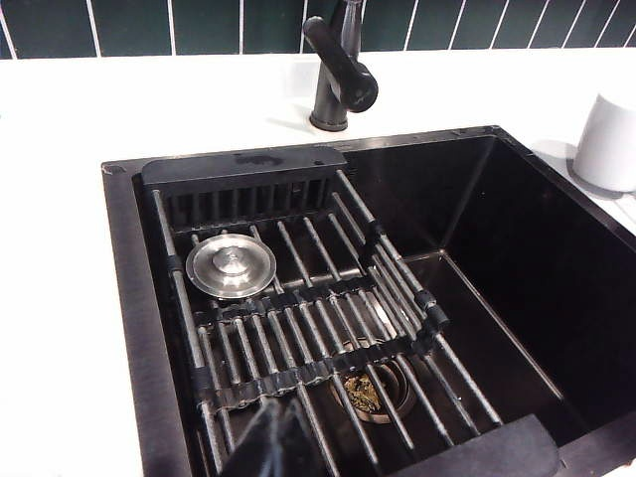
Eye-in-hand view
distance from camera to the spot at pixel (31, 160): 42.7 centimetres
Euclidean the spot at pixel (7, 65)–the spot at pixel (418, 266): 56.2 centimetres
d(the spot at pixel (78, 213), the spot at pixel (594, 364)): 55.2 centimetres
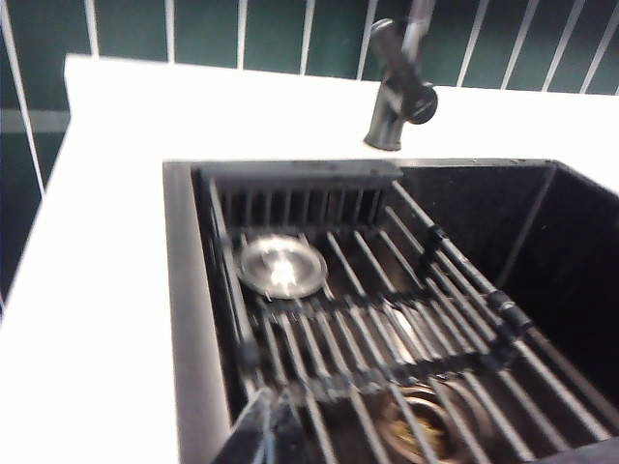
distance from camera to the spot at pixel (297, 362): 32.7 centimetres
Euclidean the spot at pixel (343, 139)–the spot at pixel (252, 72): 13.5 centimetres
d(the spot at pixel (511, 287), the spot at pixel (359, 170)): 32.2 centimetres
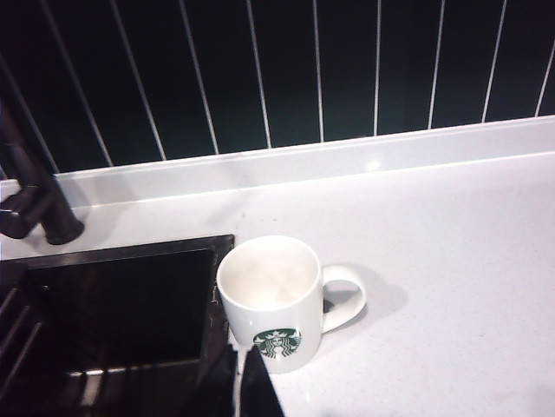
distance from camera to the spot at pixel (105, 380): 52.4 centimetres
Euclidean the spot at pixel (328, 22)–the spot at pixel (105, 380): 53.8 centimetres
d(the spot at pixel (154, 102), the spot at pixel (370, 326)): 38.7 centimetres
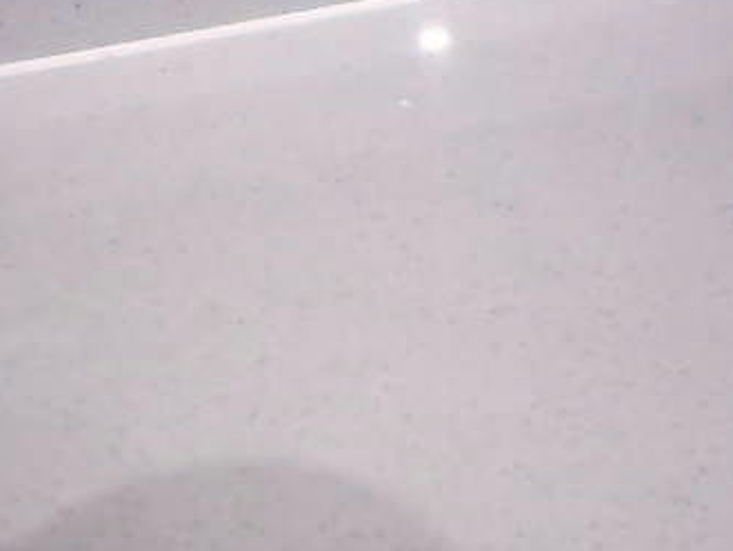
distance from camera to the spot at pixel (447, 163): 26.3 centimetres
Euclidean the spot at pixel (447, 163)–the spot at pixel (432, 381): 7.7 centimetres
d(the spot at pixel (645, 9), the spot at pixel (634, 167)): 8.1 centimetres
